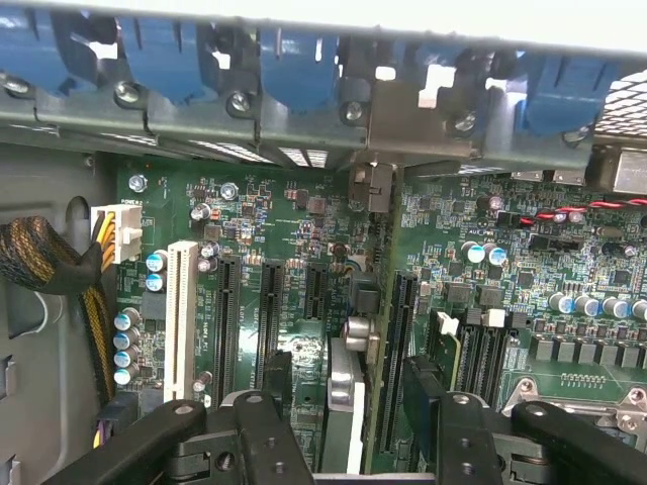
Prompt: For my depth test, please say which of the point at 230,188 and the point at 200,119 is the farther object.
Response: the point at 230,188

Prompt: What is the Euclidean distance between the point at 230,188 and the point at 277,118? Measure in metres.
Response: 0.115 meters

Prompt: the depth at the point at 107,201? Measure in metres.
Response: 0.183 meters

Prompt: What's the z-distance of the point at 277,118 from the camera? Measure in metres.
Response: 0.073 meters

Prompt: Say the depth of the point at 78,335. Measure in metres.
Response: 0.175 meters

